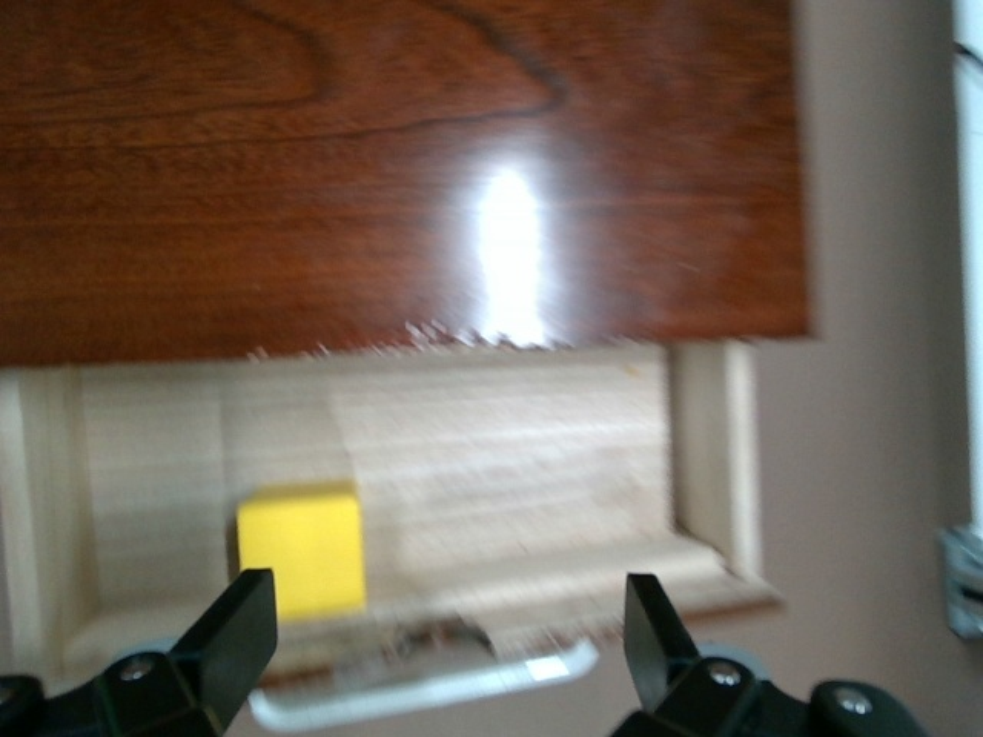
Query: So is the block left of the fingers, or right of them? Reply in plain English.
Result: The block is positioned to the gripper's left.
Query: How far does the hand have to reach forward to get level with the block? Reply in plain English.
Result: The approach-axis offset between the TCP and the block is 10.0 centimeters.
